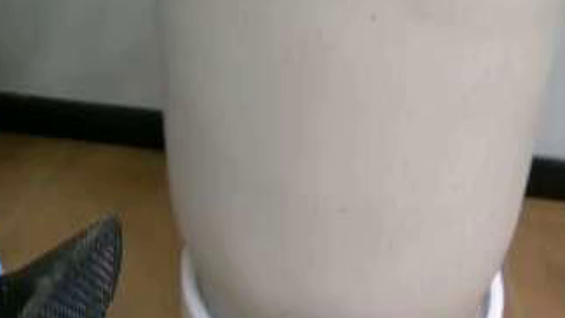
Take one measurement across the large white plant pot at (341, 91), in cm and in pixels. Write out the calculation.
True size: about 33.1 cm
Endpoints: (166, 91), (541, 91)
Apparent size = 541 - 166 = 375 px
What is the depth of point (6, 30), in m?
1.052
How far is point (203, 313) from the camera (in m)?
0.625
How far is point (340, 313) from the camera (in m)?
0.506
